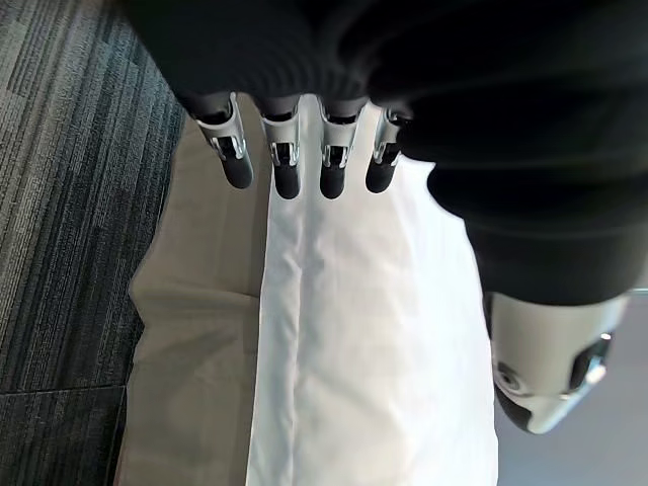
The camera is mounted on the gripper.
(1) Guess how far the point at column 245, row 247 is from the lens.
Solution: 12.6 in
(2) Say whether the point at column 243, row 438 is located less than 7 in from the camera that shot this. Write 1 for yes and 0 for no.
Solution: 0
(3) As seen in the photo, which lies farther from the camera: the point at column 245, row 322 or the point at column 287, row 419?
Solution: The point at column 245, row 322
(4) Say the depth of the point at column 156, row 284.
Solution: 14.1 in
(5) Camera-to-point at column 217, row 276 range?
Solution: 12.9 in
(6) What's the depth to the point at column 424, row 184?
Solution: 12.5 in
